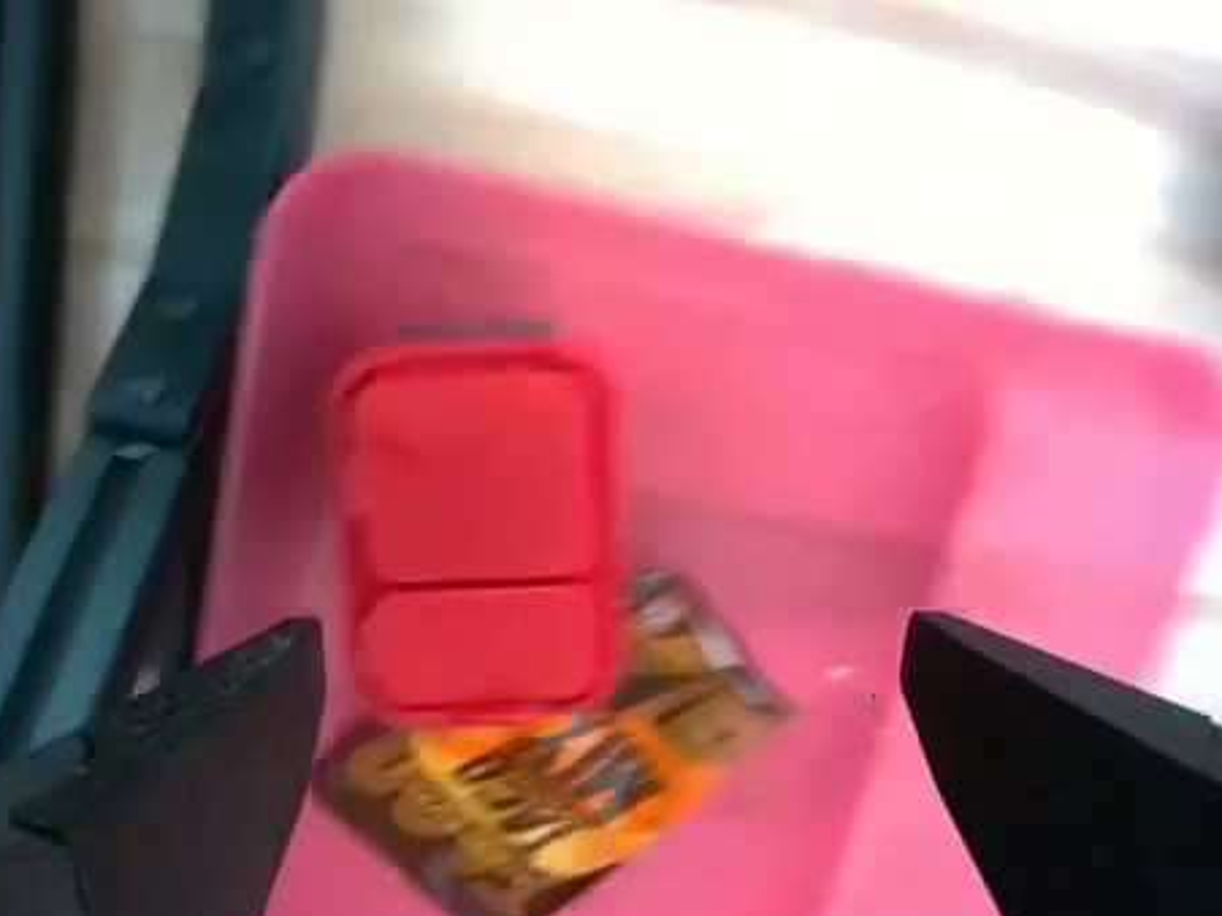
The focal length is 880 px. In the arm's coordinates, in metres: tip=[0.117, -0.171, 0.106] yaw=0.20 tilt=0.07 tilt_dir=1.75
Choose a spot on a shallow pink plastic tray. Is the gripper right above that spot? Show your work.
Shallow pink plastic tray: pixel (1071, 581)
Spot straight below the gripper: (597, 546)
Error right in the image: about 0.138 m
Error up in the image: about -0.041 m
Image right, in the arm's axes = (cos(yaw), sin(yaw)) = (cos(0.20), sin(0.20)) = (0.980, 0.199)
Image up, in the arm's axes = (-sin(yaw), cos(yaw)) = (-0.199, 0.980)
Move = error right * image right + error up * image up = 0.138 * (0.980, 0.199) + (-0.041) * (-0.199, 0.980) = (0.143, -0.013) m
New position = tip + move = (0.117, -0.171) + (0.143, -0.013) = (0.260, -0.184) m
Length of the move = sqrt(0.143^2 + (-0.013)^2) = 0.144 m
Lined up (within 0.02 m)? 0.144 >= 0.02, so no
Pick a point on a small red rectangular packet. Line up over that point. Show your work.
Small red rectangular packet: pixel (478, 529)
Spot straight below the gripper: (597, 546)
Error right in the image: about -0.020 m
Error up in the image: about 0.003 m
Image right, in the arm's axes = (cos(yaw), sin(yaw)) = (cos(0.20), sin(0.20)) = (0.980, 0.199)
Image up, in the arm's axes = (-sin(yaw), cos(yaw)) = (-0.199, 0.980)
Move = error right * image right + error up * image up = -0.020 * (0.980, 0.199) + 0.003 * (-0.199, 0.980) = (-0.020, -0.001) m
New position = tip + move = (0.117, -0.171) + (-0.020, -0.001) = (0.097, -0.172) m
Length of the move = sqrt((-0.020)^2 + (-0.001)^2) = 0.02002 m
Already lined up (within 0.02 m)? 0.02002 >= 0.02, so no
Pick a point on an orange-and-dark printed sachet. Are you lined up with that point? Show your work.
Orange-and-dark printed sachet: pixel (556, 760)
Spot straight below the gripper: (597, 546)
Error right in the image: about -0.005 m
Error up in the image: about -0.082 m
Image right, in the arm's axes = (cos(yaw), sin(yaw)) = (cos(0.20), sin(0.20)) = (0.980, 0.199)
Image up, in the arm's axes = (-sin(yaw), cos(yaw)) = (-0.199, 0.980)
Move = error right * image right + error up * image up = -0.005 * (0.980, 0.199) + (-0.082) * (-0.199, 0.980) = (0.011, -0.081) m
New position = tip + move = (0.117, -0.171) + (0.011, -0.081) = (0.128, -0.252) m
Length of the move = sqrt(0.011^2 + (-0.081)^2) = 0.082 m
Lined up (within 0.02 m)? 0.082 >= 0.02, so no
